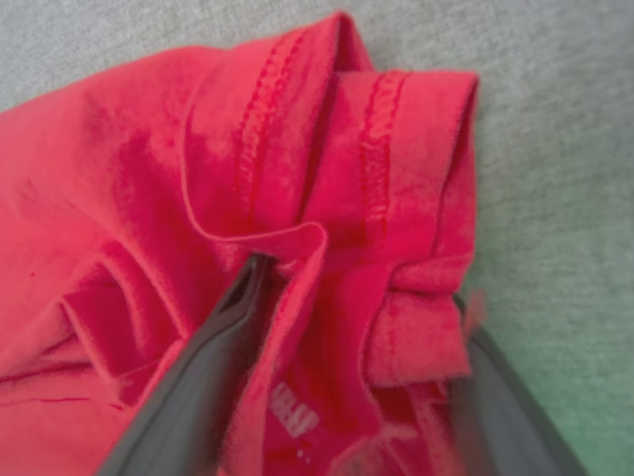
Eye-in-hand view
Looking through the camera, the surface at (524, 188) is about 7.6cm away.
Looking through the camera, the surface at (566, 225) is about 7.4cm away.
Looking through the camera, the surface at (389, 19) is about 8.3cm away.
